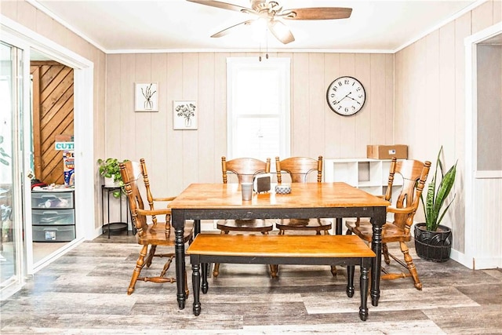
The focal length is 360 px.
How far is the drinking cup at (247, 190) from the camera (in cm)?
256.6
